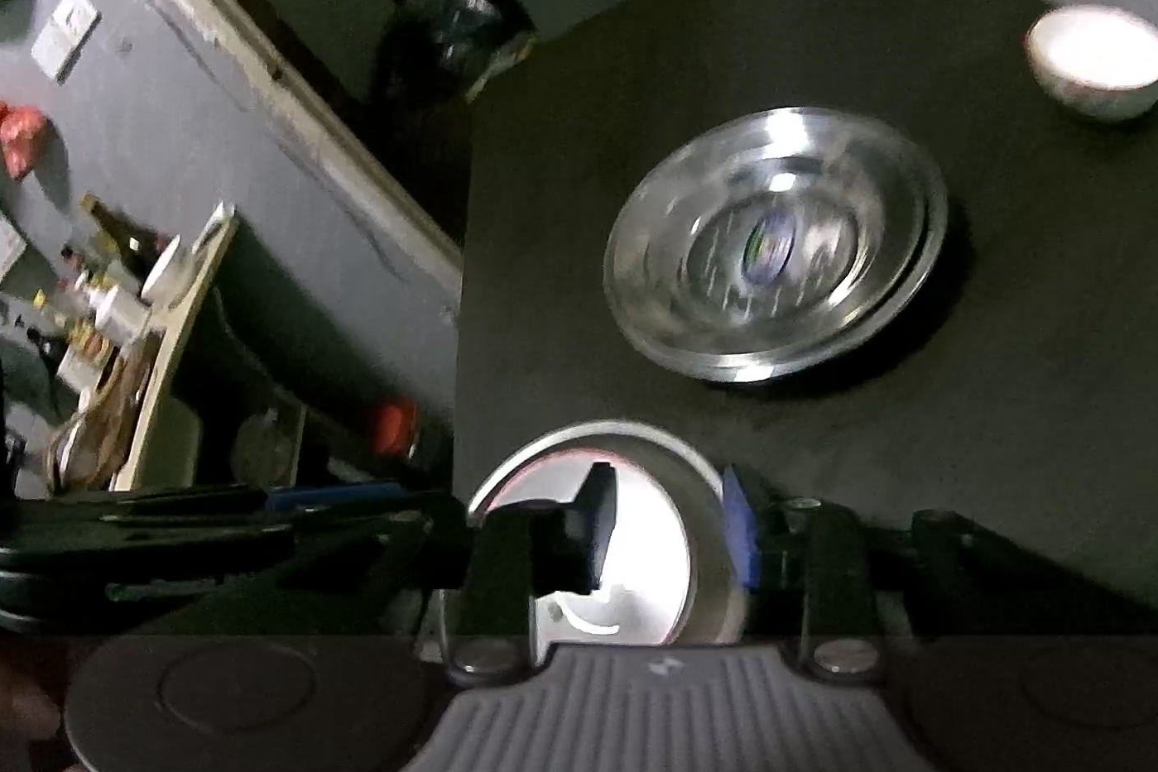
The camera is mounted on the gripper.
Depth of the steel bowl @ (790,231) from the viewer? -> Close to 12.1 inches.
Before I pick it up, is the steel bowl @ (790,231) wider than 10 inches? Answer yes or no. -> no
